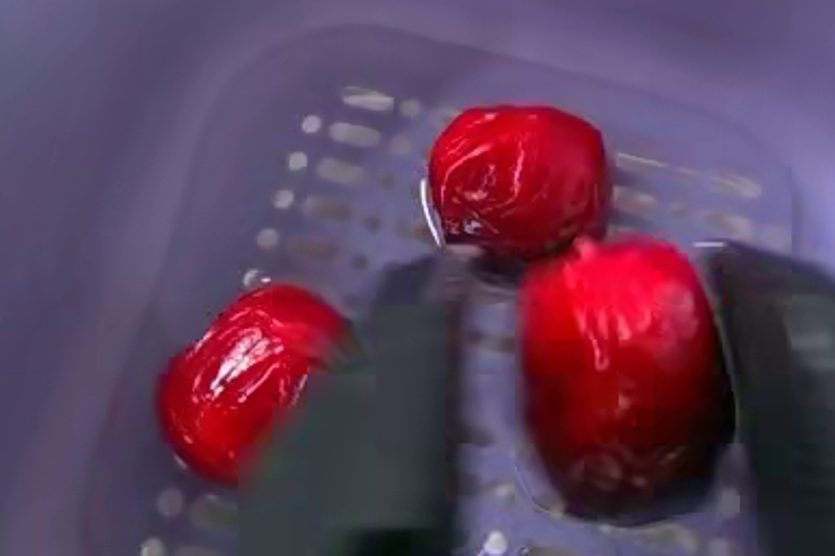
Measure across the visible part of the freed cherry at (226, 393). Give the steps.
Physical span ≈ 3.1 cm
Opposite edges: (178, 456), (306, 290)
Span in the image = √((306 − 178)² + (456 − 290)²) = 210 px
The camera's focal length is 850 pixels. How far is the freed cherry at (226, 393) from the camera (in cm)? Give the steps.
Distance = focal length × physical span / span in the image = 850 × 3.1 / 210 = 12.5 cm
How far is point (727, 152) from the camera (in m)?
0.151
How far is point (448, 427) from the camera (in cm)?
6.9
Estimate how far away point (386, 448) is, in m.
0.065
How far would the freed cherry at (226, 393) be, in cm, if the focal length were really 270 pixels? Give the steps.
Distance = focal length × physical span / span in the image = 270 × 3.1 / 210 = 4.0 cm
